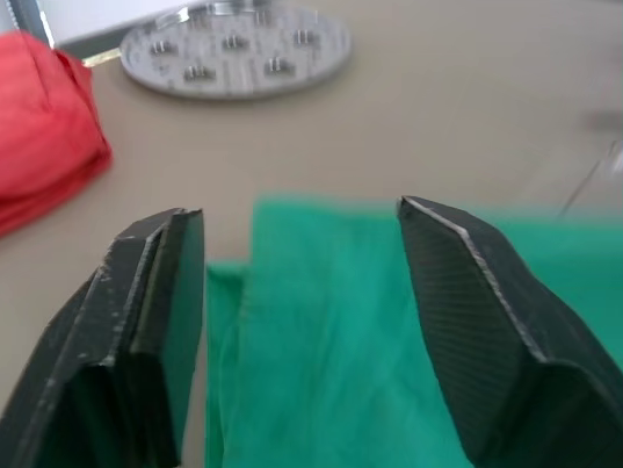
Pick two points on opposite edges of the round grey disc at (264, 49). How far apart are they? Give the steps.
Real size ≈ 22.6 cm
Edges: (121, 49), (350, 49)
Size in pixels = 350 - 121 = 229 px
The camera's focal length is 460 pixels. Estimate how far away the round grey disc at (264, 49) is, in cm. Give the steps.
Depth = focal length × real size / size in pixels = 460 × 22.6 / 229 = 45.4 cm
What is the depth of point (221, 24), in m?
0.497
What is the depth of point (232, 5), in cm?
53.0
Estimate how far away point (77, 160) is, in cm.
28.1
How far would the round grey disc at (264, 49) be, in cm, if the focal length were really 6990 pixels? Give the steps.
Depth = focal length × real size / size in pixels = 6990 × 22.6 / 229 = 689.8 cm
